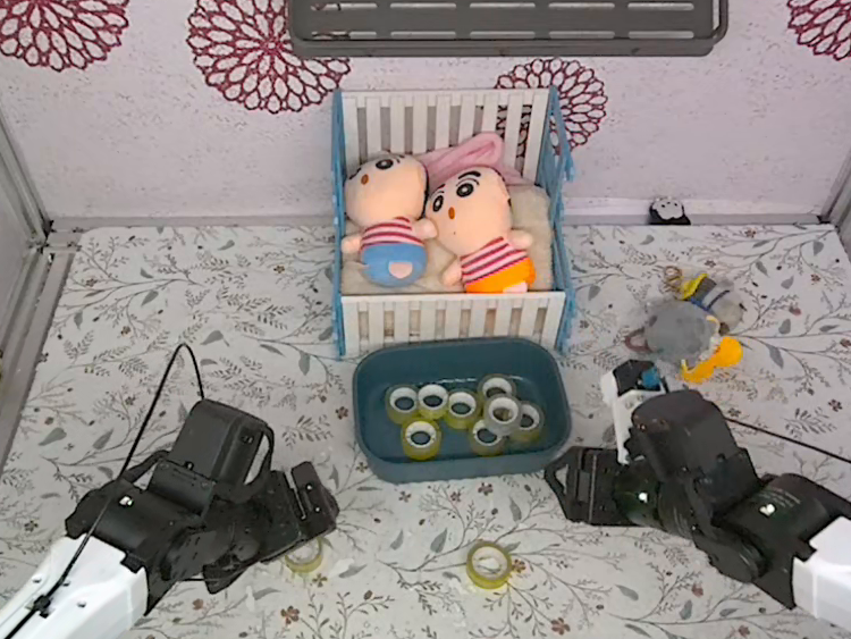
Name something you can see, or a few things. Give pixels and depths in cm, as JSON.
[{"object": "plush doll orange shorts", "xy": [471, 218], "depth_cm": 104.1}, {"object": "grey plush keychain toy", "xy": [674, 328], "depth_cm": 103.6}, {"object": "plush doll blue shorts", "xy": [387, 202], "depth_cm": 108.2}]
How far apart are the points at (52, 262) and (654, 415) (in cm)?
92.4
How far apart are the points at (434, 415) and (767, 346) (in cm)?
45.8
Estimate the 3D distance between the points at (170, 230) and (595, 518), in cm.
76.9
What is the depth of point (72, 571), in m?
0.53
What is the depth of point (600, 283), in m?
1.18
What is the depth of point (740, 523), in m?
0.59
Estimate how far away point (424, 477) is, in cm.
96.7
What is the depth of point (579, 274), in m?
1.18
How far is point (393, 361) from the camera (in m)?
1.01
